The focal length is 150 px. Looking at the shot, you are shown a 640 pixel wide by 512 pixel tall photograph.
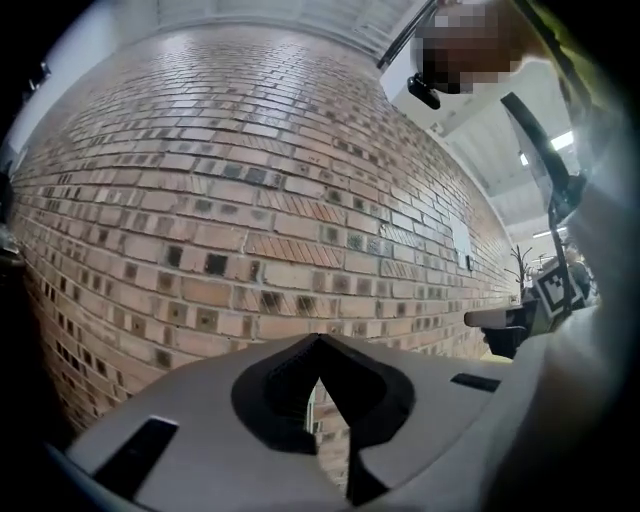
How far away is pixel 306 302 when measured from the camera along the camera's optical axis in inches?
13.28

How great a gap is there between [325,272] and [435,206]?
0.672 meters

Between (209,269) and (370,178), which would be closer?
(209,269)

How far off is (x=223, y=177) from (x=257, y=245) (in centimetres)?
20.2

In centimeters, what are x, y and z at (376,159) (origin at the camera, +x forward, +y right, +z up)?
(51.9, 22.2, 38.0)

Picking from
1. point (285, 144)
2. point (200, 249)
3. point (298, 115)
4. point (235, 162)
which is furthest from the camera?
point (298, 115)

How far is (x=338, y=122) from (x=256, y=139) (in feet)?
1.157

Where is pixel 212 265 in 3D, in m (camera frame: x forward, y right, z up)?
(0.281, -0.229, -0.022)

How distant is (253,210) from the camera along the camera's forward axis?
330mm

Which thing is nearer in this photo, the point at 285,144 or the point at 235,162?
the point at 235,162

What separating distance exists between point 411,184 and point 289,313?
2.282 feet

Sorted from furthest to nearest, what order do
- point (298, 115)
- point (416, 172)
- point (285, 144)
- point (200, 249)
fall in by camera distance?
point (416, 172)
point (298, 115)
point (285, 144)
point (200, 249)

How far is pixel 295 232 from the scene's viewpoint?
35.6 cm

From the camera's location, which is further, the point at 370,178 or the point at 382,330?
the point at 370,178

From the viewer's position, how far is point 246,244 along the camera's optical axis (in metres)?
0.314

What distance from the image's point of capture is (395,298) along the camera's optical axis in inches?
16.93

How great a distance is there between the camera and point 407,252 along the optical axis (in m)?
0.482

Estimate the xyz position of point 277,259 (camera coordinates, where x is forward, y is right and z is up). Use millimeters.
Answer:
(332, -96, -9)

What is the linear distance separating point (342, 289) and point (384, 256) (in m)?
0.176

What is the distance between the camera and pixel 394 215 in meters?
0.490

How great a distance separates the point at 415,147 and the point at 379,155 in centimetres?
41.1

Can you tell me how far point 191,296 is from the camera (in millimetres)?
255

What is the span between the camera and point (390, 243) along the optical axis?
45.9 centimetres
